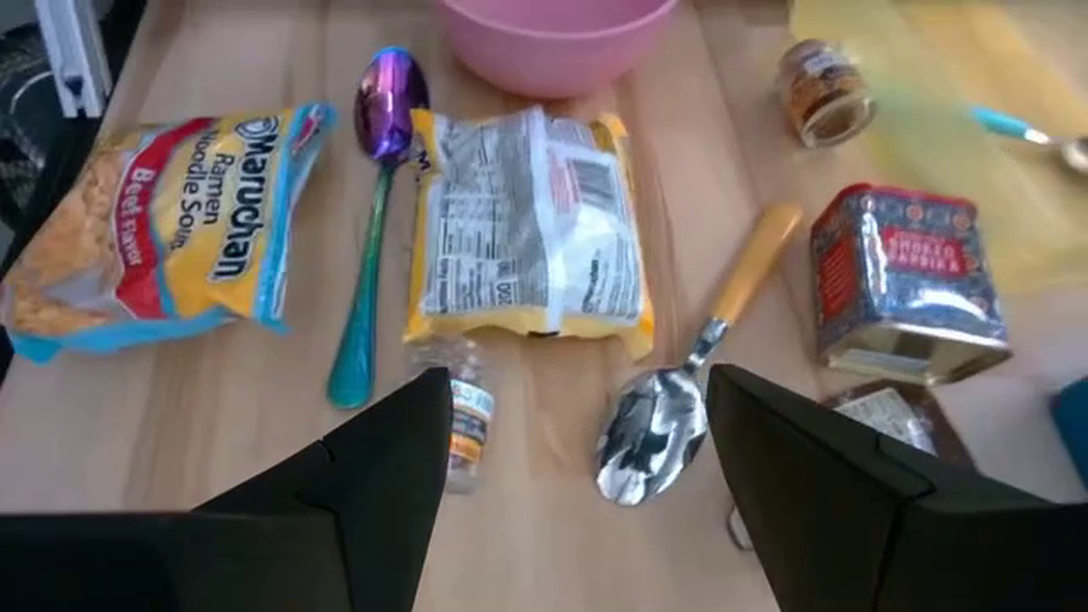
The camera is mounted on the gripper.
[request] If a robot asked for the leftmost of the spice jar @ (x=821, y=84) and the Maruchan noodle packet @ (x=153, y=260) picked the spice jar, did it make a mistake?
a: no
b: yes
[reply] b: yes
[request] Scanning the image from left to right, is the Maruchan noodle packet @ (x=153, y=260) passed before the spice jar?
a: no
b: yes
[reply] b: yes
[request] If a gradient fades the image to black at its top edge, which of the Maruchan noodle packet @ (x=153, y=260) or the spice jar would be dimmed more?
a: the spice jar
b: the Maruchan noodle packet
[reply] a: the spice jar
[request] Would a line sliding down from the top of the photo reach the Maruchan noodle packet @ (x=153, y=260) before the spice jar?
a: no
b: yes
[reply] a: no
